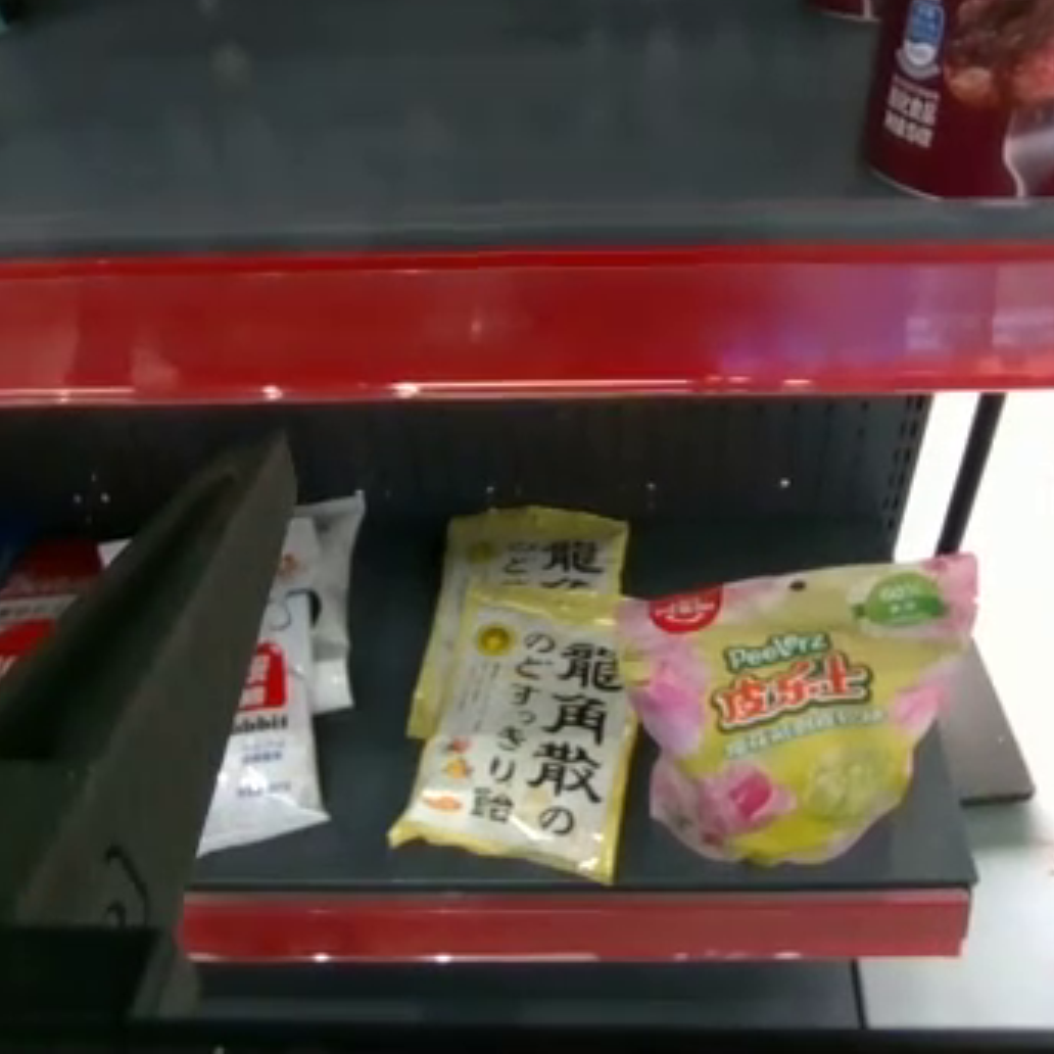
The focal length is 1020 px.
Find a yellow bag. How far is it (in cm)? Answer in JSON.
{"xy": [522, 773], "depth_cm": 61.0}
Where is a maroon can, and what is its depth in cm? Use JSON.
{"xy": [1012, 26], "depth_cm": 24.2}
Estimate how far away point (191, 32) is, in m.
0.40
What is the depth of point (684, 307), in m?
0.27
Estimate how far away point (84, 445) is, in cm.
74.3
